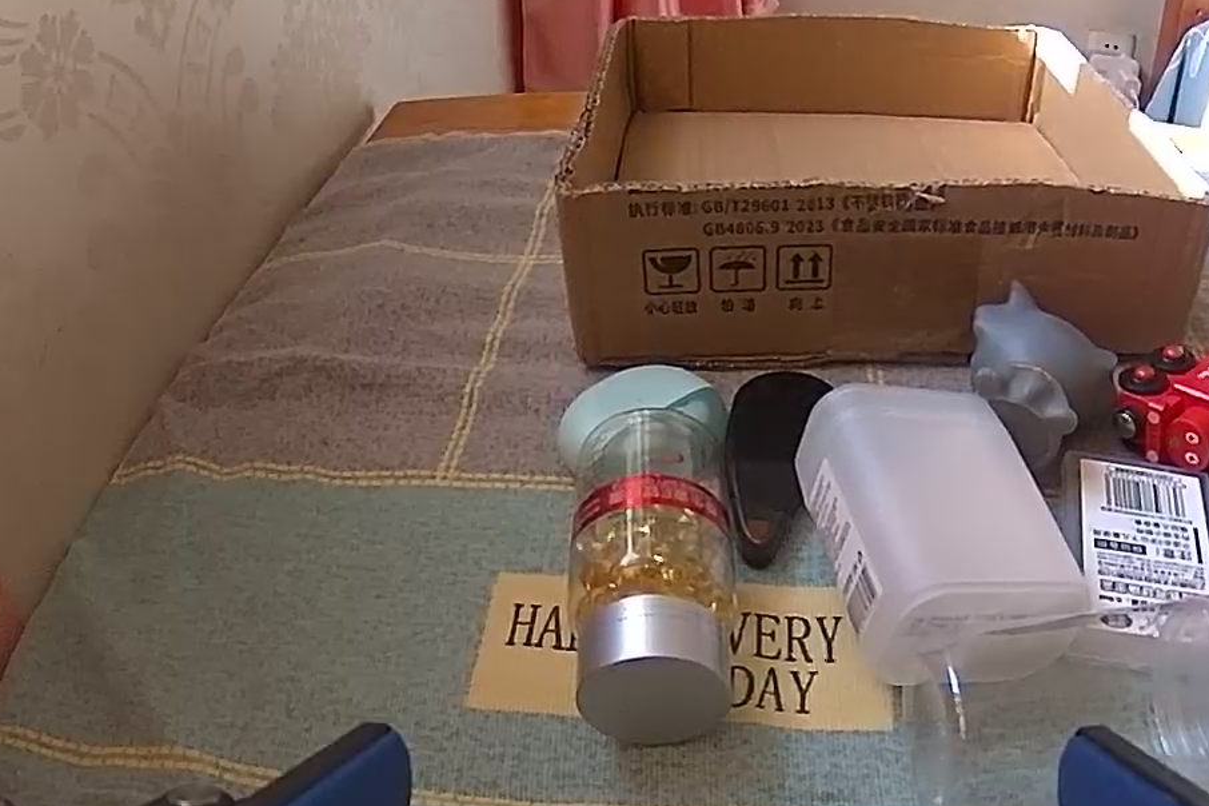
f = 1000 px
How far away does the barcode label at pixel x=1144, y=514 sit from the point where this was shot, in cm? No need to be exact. 32 centimetres
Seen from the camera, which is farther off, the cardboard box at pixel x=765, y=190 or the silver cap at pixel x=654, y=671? the cardboard box
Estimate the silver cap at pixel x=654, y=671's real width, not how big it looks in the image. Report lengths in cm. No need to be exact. 4 centimetres
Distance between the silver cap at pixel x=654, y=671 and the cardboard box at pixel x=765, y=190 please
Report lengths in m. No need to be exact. 0.18 metres
